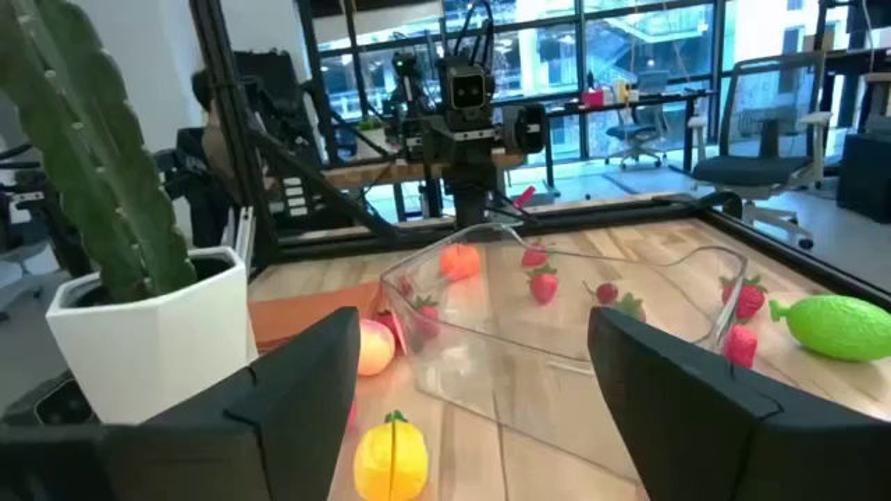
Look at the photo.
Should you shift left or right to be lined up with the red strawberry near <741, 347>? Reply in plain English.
To line up with the red strawberry near <741, 347>, the gripper must shift right.
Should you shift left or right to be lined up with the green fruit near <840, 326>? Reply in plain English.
To line up with the green fruit near <840, 326>, the gripper must shift right.
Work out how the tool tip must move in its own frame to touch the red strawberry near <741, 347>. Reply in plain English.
Measured from the fingertips in gripper coordinates, the red strawberry near <741, 347> lies 0.235 meters right, 0.150 meters down and 0.226 meters forward.
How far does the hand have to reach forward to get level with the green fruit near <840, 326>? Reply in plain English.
The approach-axis offset between the TCP and the green fruit near <840, 326> is 0.218 meters.
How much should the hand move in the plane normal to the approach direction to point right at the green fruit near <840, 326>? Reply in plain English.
To center the green fruit near <840, 326> on the tool axis, the gripper moves 0.304 meters right and 0.126 meters down.
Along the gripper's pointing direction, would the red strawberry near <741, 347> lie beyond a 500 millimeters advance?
no
